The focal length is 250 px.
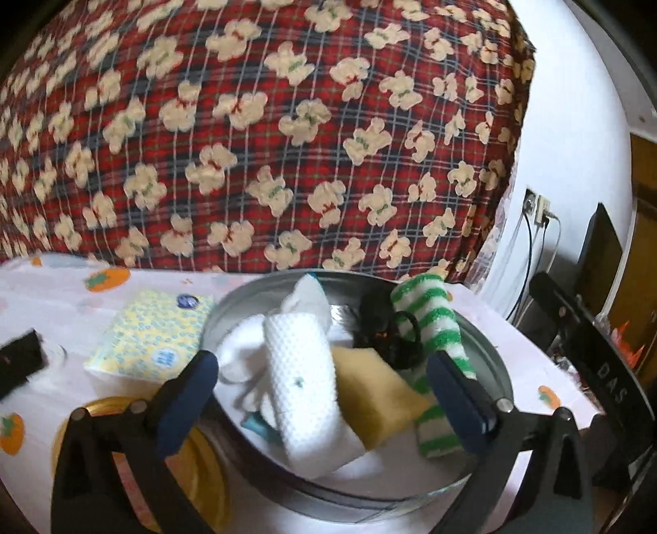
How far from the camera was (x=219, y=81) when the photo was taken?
24.7 centimetres

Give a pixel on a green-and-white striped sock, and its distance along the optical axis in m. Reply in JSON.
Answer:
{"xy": [435, 325], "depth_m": 0.208}

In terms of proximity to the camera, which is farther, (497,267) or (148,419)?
(497,267)

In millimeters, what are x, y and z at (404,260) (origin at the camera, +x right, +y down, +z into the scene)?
(167, -42, 485)

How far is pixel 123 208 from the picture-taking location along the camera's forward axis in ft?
0.96

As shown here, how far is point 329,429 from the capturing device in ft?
0.43

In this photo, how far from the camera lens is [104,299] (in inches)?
10.38

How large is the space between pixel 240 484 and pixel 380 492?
0.312ft

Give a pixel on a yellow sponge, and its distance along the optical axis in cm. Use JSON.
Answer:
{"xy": [374, 394], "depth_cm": 14.5}

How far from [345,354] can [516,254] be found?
0.70 m

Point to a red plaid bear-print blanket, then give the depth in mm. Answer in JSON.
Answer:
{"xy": [263, 136], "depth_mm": 302}

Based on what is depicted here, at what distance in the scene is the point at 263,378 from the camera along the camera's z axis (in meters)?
0.18

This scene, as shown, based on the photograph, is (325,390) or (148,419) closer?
(148,419)

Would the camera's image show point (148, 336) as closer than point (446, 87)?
Yes

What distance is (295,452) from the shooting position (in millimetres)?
120

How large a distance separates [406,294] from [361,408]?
153 millimetres

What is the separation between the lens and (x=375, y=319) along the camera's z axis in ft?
0.92

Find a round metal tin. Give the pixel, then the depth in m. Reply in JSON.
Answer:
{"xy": [489, 362], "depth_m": 0.195}

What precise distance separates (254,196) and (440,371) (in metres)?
0.34

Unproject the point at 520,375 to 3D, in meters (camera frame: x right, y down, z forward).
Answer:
(0.290, 0.137, 0.262)

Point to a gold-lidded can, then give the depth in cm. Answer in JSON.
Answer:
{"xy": [205, 464], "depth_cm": 9.3}

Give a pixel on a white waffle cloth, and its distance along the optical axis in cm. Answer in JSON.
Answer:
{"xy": [304, 390], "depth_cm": 13.6}

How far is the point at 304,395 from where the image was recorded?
0.14 metres
